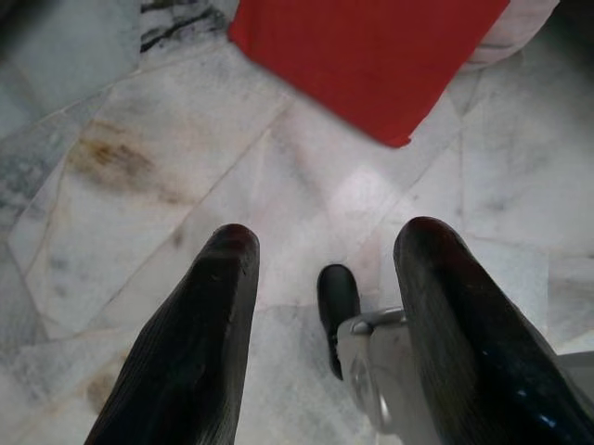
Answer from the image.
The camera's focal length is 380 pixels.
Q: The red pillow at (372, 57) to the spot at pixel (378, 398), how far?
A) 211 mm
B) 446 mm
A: B)
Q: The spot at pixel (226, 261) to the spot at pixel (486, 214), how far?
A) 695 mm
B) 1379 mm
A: A)
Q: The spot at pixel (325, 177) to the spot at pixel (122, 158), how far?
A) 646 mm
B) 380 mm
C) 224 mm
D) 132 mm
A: B)
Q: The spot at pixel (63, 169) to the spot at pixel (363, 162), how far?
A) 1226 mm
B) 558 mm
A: B)
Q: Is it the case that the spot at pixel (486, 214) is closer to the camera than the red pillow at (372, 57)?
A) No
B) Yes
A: A)
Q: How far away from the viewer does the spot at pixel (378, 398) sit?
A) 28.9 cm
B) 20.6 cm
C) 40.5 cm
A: A)
